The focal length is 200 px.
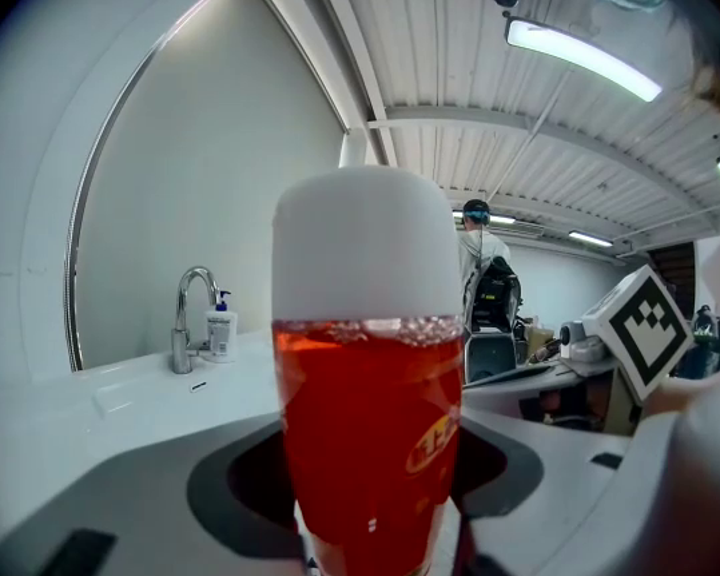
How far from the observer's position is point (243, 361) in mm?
551

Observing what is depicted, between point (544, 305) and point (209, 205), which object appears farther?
point (544, 305)

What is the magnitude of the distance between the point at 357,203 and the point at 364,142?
6.725 feet

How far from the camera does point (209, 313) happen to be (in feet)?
1.566

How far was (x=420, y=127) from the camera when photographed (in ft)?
6.038

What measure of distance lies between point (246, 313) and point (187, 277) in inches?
19.31

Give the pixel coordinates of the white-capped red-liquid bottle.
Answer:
(369,472)

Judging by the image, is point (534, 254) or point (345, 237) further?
point (534, 254)

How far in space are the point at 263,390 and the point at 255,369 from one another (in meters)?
0.101

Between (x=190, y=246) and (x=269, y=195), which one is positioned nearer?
(x=190, y=246)

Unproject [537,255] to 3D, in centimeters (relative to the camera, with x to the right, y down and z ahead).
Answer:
(354.9, -72.8, 324.3)

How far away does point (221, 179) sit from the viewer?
63.3 cm

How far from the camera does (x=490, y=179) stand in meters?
2.464

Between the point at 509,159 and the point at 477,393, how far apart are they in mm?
3019

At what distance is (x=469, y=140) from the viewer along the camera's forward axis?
186.6 cm

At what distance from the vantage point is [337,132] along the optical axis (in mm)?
1496

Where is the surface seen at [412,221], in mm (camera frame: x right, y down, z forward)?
(17, -23, 66)

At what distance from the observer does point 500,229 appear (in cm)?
326.3
